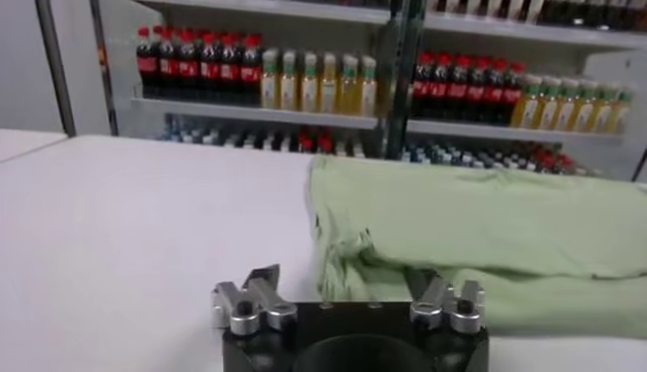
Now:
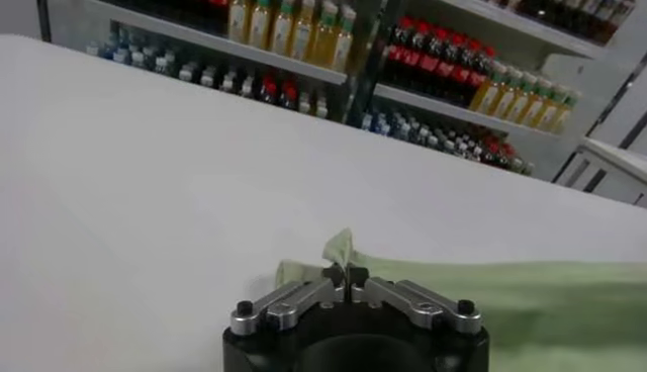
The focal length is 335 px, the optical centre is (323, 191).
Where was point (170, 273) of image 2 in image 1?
[209, 315]
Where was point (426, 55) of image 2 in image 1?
[452, 83]
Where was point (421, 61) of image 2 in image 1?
[448, 90]
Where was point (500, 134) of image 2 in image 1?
[553, 147]
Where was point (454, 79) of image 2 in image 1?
[487, 100]
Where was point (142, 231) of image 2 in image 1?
[183, 280]
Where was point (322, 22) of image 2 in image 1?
[346, 75]
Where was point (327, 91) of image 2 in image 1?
[361, 137]
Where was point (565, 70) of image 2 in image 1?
[610, 67]
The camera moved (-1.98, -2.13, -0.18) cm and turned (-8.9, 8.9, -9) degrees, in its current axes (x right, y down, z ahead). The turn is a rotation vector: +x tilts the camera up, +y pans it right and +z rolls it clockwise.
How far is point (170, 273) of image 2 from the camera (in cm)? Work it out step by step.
Match in image 1: (209, 315)
Lens distortion: small
With the camera's turn undone = (209, 315) rotated by (8.9, -8.9, 9) degrees = (139, 242)
Parallax in x = 139 - 170 = -31 px
Pixels from centre = 139 - 323 = -184 px
Depth = (focal length * move right - pixels from centre * move ahead) / parallax = (335 * (-1.98) - (-184) * (-0.18)) / (-31) = (-663.3 - 33.12) / (-31) = -696.42 / (-31) = 22.5 cm
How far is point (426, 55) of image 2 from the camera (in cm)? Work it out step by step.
Match in image 1: (452, 83)
Lens distortion: small
With the camera's turn undone = (452, 83) rotated by (8.9, -8.9, 9) degrees = (420, 48)
Parallax in y = 48 - 55 = -7 px, too small to triangulate
Depth by eye ~ 122.6 cm
